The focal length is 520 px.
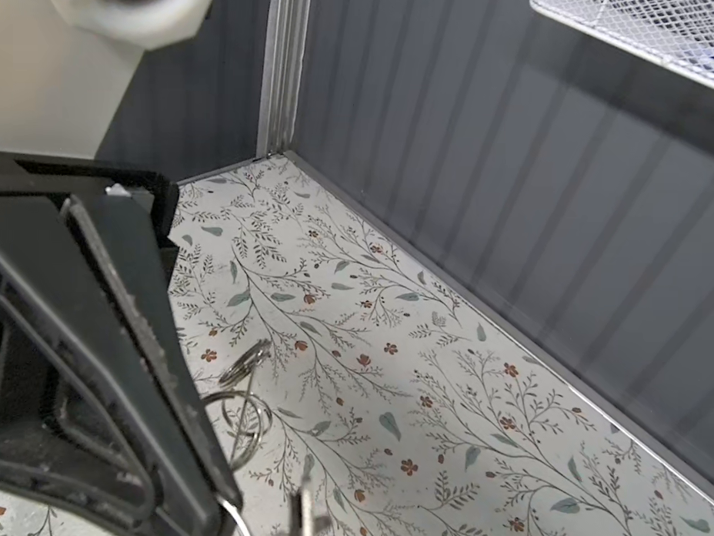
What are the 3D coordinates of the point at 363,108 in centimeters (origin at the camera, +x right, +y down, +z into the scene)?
(0.5, -22.9, 80.6)

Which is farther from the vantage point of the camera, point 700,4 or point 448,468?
point 448,468

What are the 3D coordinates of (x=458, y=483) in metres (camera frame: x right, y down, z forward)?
(0.096, 0.197, 0.517)

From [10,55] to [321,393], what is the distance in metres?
0.47

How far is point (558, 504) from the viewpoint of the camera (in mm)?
526

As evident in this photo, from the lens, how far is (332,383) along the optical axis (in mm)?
569

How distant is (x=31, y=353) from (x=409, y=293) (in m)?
0.61

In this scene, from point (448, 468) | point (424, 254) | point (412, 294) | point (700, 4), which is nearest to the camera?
point (700, 4)

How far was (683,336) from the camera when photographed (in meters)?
0.59

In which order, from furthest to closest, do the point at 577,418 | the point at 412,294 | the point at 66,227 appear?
the point at 412,294, the point at 577,418, the point at 66,227

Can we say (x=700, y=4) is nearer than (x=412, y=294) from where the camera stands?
Yes

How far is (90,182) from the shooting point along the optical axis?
0.457ft

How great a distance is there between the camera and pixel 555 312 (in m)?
0.68

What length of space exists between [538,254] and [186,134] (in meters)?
0.55

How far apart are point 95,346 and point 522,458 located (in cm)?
53.5

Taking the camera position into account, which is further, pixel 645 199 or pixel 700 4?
pixel 645 199

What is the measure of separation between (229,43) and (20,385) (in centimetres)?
77.1

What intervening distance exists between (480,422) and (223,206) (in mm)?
448

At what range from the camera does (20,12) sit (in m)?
0.11

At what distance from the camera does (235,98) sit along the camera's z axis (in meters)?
0.85

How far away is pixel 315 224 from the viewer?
2.519 feet

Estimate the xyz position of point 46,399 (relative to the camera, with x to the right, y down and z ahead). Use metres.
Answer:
(-0.078, 0.031, 0.122)

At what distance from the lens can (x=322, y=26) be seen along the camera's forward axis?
0.81 m
